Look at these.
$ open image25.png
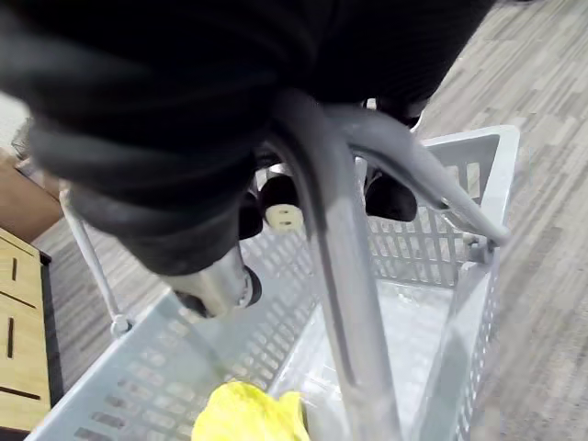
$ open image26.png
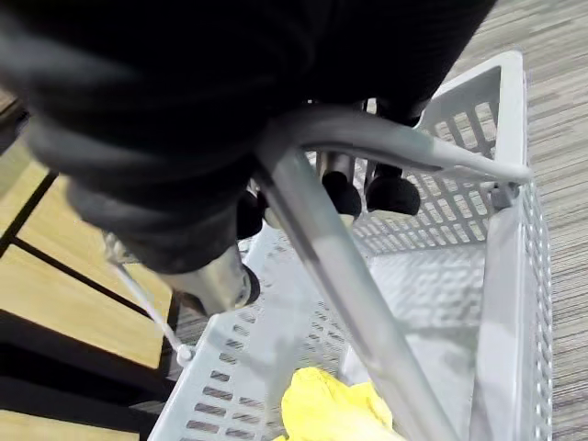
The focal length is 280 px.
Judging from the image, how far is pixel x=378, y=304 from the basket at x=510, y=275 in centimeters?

11.6cm

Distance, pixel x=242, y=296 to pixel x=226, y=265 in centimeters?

2.2cm

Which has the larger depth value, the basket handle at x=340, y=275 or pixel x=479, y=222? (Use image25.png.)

pixel x=479, y=222

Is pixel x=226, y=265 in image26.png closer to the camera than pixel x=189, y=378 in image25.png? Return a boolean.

true

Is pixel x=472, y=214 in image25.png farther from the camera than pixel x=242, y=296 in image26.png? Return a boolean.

true

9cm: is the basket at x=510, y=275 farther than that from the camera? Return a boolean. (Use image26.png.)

true

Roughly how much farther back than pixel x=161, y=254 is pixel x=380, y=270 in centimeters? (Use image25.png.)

29.7cm

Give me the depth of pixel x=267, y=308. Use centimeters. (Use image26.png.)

30.8cm

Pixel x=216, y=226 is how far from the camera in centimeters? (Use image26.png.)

6.7cm

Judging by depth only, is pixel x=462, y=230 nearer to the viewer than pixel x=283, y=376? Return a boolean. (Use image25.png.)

true

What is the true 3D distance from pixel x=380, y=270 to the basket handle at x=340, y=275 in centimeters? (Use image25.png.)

32.4cm

